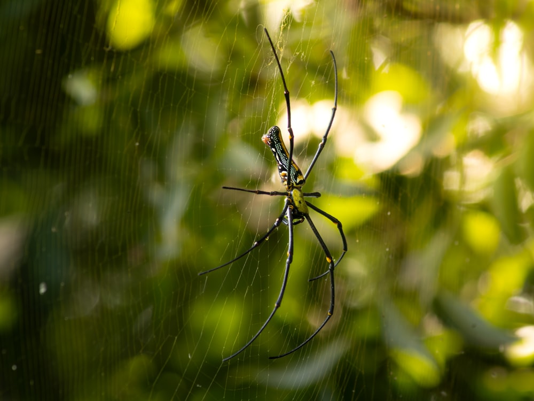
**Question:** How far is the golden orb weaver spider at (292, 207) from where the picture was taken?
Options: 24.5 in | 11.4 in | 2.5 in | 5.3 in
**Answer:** 11.4 in

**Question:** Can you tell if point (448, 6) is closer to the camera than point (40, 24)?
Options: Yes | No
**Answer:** No

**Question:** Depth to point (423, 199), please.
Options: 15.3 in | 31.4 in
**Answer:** 15.3 in

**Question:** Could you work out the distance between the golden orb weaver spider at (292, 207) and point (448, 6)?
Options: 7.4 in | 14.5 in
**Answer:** 7.4 in

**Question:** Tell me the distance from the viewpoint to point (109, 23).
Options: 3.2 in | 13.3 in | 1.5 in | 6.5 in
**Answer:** 13.3 in

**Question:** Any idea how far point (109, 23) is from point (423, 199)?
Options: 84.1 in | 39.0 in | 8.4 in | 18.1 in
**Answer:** 8.4 in

